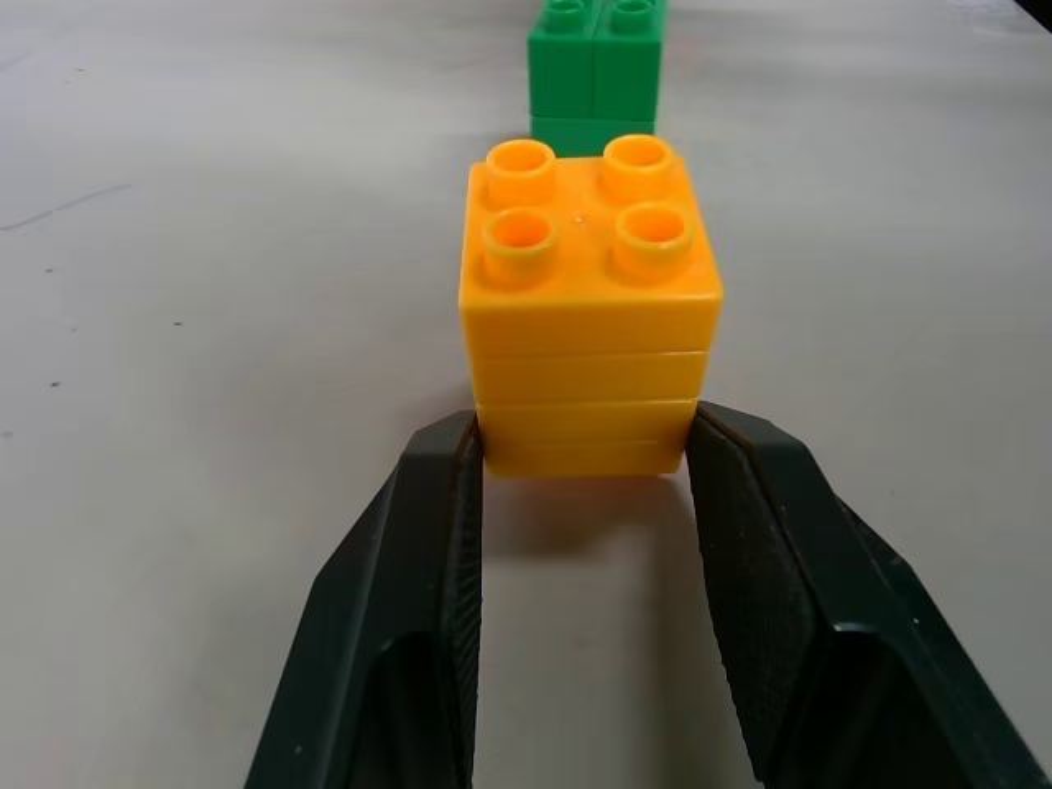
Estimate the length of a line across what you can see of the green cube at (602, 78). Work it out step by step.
Physical size ≈ 3.2 cm
Endpoints: (528, 78), (659, 78)
Apparent size = 659 − 528 = 131 px
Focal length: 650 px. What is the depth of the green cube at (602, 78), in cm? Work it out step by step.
Distance from the camera = focal length × physical size ÷ apparent size = 650 × 3.2 ÷ 131 = 15.9 cm
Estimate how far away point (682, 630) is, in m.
0.09
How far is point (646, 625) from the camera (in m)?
0.09
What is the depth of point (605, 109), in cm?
16.3
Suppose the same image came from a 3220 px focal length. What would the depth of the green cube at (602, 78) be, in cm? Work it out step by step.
Distance from the camera = focal length × physical size ÷ apparent size = 3220 × 3.2 ÷ 131 = 78.7 cm
